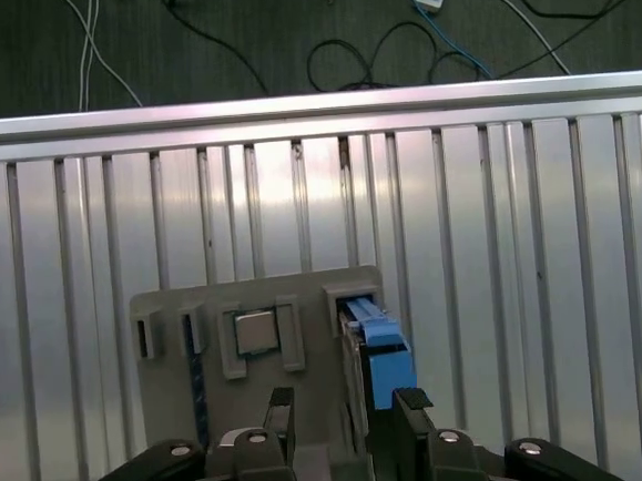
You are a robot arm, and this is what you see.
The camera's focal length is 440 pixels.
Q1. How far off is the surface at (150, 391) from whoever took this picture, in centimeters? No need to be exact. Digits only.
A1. 36

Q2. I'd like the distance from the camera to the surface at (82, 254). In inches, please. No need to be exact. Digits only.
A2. 14

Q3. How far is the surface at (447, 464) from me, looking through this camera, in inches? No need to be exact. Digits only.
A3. 4

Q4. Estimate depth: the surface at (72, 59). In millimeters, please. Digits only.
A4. 1201

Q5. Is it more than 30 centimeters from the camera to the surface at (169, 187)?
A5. yes

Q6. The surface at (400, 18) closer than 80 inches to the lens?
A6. yes

